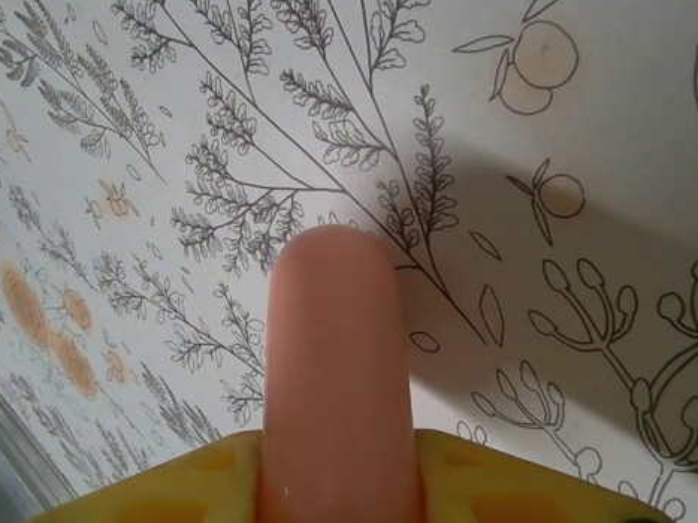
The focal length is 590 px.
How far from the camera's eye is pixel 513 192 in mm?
92

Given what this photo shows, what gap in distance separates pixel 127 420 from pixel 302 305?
0.575ft

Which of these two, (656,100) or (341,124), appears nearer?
(656,100)

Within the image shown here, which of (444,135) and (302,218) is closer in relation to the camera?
(444,135)

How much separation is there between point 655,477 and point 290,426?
0.061 m

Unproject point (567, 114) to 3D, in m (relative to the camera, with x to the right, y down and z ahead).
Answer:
(0.031, -0.021, 0.082)

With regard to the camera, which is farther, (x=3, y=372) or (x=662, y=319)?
(x=3, y=372)

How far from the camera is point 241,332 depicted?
15.5 cm

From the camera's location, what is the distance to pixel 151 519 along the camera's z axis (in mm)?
72

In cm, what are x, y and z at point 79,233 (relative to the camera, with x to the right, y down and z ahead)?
(-9.1, -0.9, 19.4)

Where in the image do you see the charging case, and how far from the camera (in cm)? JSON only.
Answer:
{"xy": [340, 401], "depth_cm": 7.7}

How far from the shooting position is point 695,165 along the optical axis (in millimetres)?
75

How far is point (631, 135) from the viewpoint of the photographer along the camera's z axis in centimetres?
7.8

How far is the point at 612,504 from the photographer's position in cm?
6.8

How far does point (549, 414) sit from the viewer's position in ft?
0.341

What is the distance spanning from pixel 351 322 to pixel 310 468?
0.066 ft

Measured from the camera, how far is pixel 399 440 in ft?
0.254

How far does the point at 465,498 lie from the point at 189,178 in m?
0.103
